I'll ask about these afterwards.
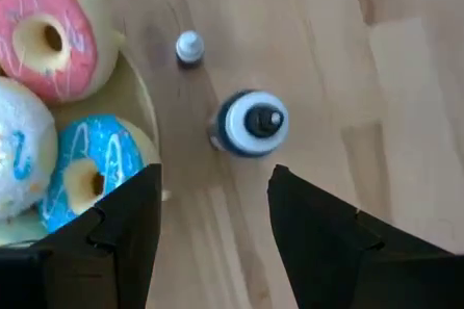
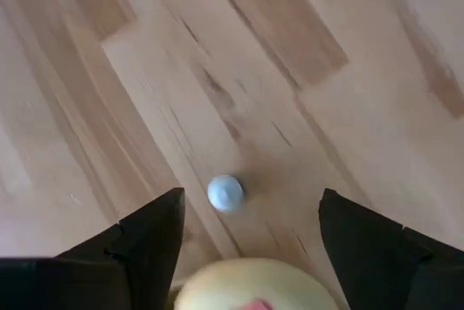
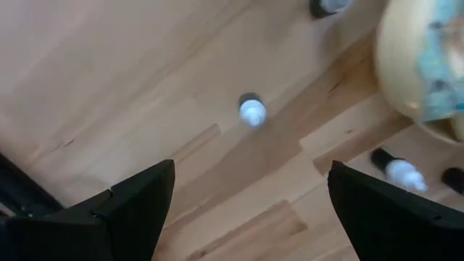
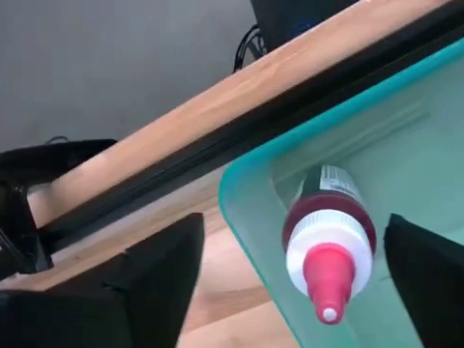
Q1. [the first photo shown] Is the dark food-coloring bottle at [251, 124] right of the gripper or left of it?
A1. With the gripper as reference, the dark food-coloring bottle at [251, 124] sits to the right.

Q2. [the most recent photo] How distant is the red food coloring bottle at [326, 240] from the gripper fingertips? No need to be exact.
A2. The straight-line distance between the gripper tips and the red food coloring bottle at [326, 240] is 2 centimetres.

